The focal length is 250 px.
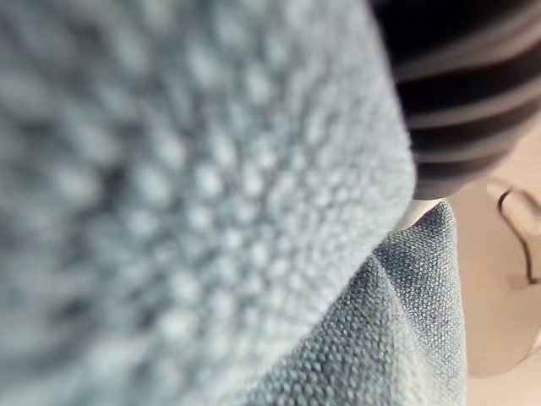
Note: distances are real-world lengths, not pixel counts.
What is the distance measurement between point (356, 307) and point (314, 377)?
0.074ft

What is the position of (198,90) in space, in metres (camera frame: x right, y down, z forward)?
(-0.013, -0.020, 0.043)

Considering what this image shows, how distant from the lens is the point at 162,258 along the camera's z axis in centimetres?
6.2

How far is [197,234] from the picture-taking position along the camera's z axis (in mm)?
64

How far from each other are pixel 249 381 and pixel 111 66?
0.252 ft

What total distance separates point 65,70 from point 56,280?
42 millimetres

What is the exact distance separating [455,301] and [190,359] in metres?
0.097

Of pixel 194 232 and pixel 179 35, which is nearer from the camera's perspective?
pixel 179 35

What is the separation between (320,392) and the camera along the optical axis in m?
0.067

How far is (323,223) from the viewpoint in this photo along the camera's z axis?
0.054 metres

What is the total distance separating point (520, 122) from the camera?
0.059 meters

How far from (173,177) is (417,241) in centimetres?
10.4

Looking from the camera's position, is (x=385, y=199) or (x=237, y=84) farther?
(x=385, y=199)

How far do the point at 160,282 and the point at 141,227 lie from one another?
0.014 meters

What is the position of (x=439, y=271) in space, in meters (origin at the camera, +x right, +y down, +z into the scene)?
(0.063, 0.024, 0.099)

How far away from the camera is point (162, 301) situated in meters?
0.061

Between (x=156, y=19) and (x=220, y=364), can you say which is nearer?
(x=156, y=19)

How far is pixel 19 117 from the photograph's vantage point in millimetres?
37

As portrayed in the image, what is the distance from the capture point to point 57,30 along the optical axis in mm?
37

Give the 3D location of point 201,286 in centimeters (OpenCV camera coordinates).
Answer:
(-1.9, 1.9, 6.4)

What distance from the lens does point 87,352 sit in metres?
0.055
